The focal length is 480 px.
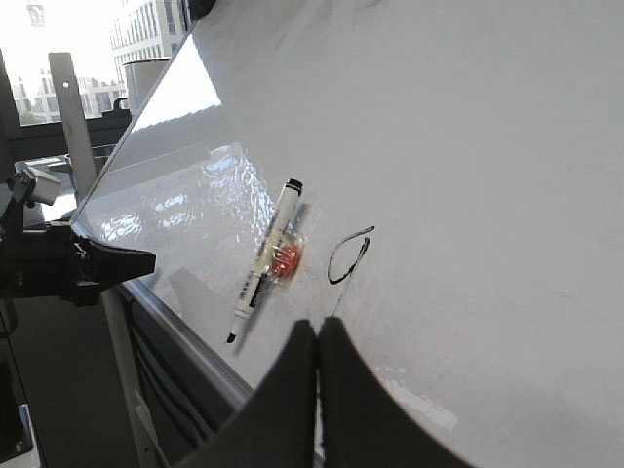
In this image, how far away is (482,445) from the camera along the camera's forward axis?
0.226 m

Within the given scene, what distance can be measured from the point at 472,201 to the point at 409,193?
50 millimetres

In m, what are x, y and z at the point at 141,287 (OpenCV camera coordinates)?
(-0.206, 0.075, 0.567)

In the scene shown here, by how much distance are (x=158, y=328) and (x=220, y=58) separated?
16.55 inches

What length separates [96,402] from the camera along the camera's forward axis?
101.4 cm

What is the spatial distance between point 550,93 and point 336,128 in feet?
0.606

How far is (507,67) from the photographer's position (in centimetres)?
31.4

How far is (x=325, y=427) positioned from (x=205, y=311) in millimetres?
387

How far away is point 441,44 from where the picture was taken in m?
0.372

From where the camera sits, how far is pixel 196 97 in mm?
720

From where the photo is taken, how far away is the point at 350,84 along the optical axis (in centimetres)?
43.8

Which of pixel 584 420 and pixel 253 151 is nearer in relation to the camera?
pixel 584 420

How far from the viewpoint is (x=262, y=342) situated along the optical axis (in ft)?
1.200

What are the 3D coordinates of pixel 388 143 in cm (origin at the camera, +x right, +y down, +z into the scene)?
(5.6, -6.1, 36.5)

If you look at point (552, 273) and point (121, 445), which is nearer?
point (552, 273)

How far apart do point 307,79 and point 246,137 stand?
98mm

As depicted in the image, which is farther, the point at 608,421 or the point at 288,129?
the point at 288,129

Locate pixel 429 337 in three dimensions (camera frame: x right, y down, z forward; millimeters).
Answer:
(64, 64, 269)

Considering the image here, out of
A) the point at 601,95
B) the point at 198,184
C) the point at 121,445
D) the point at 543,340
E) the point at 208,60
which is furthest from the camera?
the point at 121,445

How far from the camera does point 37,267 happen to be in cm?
42.1

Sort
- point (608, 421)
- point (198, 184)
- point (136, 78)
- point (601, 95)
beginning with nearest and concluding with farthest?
1. point (608, 421)
2. point (601, 95)
3. point (198, 184)
4. point (136, 78)

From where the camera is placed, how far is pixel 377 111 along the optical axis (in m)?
0.393

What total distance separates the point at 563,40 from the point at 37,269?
1.447 ft
